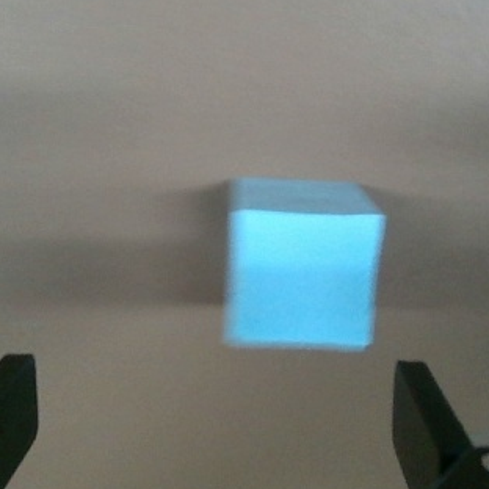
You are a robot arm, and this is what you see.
(1) Would a 4 centimetres slot accommodate the blue block at 303,282 widthwise? Write 1 for yes and 0 for no.
Solution: 0
